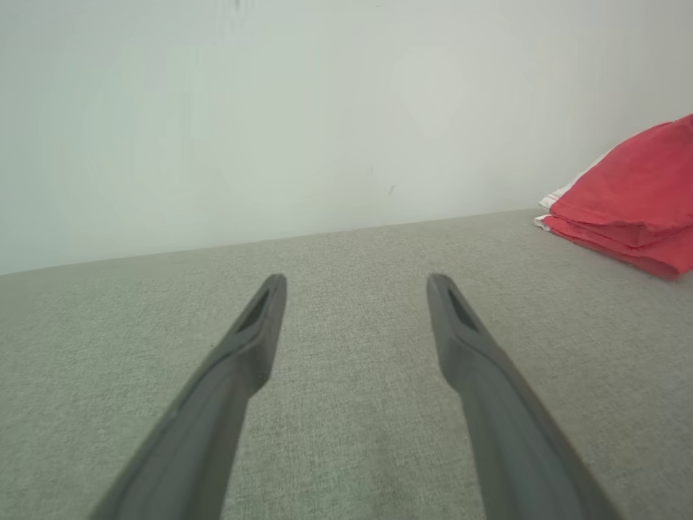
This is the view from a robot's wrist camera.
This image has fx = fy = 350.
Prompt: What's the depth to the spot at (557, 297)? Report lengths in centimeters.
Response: approx. 26.7 centimeters

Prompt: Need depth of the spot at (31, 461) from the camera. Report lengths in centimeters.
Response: approx. 16.7 centimeters

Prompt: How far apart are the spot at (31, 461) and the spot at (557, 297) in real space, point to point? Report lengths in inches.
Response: approx. 13.8 inches

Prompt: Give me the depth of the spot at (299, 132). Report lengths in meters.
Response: approx. 0.503 meters

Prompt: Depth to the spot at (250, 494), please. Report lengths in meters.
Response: approx. 0.153 meters

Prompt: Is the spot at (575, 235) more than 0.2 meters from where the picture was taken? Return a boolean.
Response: true

